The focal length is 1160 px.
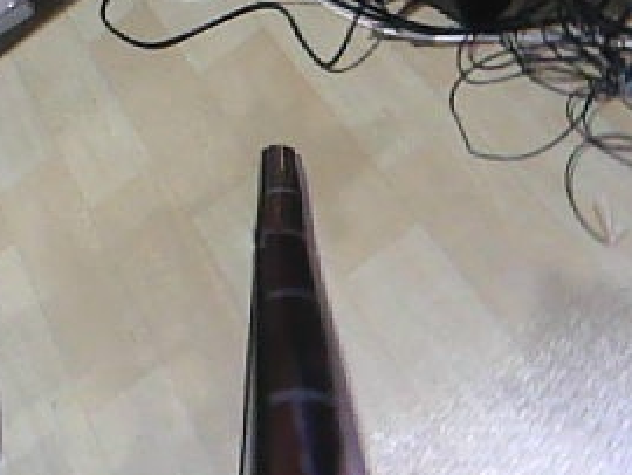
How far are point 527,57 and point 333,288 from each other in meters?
0.427

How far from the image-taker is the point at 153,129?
5.853 feet

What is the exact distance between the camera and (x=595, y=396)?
1.177m

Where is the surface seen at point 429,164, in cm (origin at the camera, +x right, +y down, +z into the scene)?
(14.7, -9.2, 149.9)

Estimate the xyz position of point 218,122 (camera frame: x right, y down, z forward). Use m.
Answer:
(-0.145, -0.170, 1.729)

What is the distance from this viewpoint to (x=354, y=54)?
168.4 cm

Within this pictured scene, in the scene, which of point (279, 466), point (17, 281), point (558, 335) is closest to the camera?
point (279, 466)

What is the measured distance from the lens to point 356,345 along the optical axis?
52.81 inches

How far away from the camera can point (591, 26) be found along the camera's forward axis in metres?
1.505

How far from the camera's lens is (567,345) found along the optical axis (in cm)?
121.9

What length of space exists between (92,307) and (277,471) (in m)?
1.538

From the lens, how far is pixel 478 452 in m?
1.196

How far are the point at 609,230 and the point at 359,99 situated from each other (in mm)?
450

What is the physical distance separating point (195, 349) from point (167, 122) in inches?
17.75

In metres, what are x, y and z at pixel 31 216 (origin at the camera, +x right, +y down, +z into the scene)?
(-0.441, -0.031, 1.785)

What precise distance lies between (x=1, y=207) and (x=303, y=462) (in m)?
1.802

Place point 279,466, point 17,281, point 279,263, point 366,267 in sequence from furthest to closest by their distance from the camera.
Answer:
point 17,281 > point 366,267 > point 279,263 > point 279,466

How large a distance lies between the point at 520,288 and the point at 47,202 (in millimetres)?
822

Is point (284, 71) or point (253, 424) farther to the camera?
point (284, 71)

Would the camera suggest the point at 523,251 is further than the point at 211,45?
No

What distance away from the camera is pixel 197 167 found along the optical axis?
5.550 feet

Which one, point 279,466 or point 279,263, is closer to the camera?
point 279,466

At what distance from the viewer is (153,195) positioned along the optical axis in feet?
5.564
